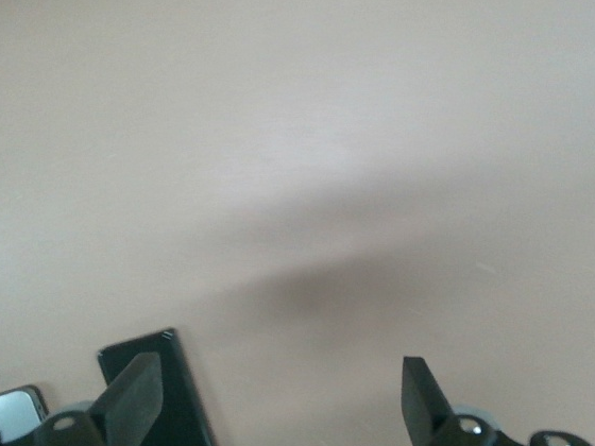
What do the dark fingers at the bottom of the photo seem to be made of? Dark plastic
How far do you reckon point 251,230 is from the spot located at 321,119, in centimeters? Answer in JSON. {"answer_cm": 11.1}
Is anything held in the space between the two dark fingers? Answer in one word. No
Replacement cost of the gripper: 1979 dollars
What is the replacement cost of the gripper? 1979 dollars
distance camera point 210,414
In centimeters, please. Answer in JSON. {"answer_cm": 37.4}
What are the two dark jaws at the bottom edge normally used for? Gripping and picking up objects
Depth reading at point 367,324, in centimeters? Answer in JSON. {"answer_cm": 35.5}
